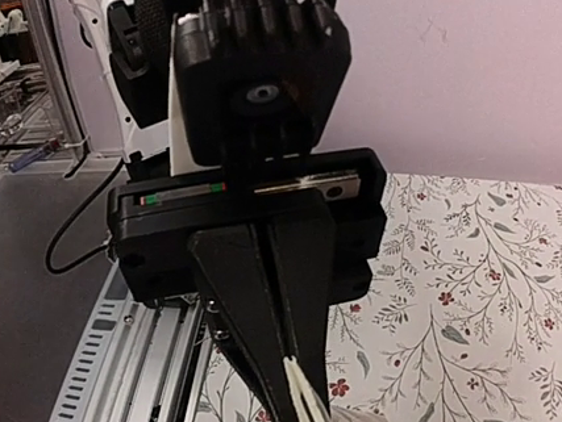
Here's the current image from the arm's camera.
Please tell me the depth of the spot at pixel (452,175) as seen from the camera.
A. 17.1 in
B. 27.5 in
B.
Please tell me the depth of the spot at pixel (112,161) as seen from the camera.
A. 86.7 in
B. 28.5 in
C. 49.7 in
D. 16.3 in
B.
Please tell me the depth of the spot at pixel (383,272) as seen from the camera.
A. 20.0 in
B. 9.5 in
A.
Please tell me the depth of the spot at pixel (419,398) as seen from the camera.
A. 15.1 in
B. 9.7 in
A.
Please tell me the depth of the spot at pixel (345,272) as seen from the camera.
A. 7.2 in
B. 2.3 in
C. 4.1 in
A.
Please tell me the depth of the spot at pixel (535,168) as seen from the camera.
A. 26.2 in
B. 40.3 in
A.
